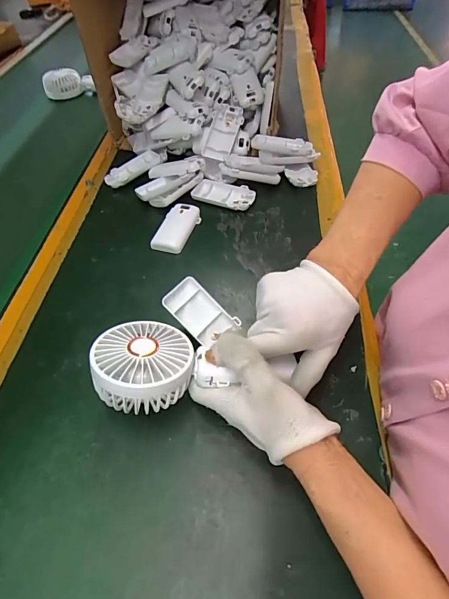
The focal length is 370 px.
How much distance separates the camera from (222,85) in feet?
1.938

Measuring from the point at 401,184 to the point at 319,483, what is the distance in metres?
0.268

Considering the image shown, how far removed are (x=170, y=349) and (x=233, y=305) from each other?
12.9 centimetres

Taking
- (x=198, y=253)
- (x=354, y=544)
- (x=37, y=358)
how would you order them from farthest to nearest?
(x=198, y=253), (x=37, y=358), (x=354, y=544)

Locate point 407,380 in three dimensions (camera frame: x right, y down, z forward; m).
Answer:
(0.137, 0.060, 0.280)

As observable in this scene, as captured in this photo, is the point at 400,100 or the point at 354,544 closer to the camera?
the point at 354,544

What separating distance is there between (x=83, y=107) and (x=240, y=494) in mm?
906

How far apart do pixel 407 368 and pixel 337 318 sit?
0.067 meters

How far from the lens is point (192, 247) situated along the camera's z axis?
0.504 m

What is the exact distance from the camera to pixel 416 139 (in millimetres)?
333

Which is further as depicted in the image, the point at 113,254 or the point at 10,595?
the point at 113,254

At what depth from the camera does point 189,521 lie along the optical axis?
299 millimetres

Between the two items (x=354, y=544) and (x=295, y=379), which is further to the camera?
(x=295, y=379)

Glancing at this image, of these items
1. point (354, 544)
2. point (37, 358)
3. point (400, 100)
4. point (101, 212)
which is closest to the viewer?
point (354, 544)

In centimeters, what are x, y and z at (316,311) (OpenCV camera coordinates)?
(7.9, 1.0, 32.0)

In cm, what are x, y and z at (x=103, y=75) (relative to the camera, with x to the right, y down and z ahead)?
(-19.9, -36.9, 58.9)

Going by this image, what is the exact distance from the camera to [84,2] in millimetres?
526

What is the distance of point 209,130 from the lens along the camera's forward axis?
0.585 meters

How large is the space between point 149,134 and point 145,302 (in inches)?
13.19

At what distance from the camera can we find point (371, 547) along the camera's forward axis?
0.239m

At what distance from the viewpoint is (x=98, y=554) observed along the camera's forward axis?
285mm

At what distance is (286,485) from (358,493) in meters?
0.073

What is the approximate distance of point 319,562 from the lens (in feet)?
0.916
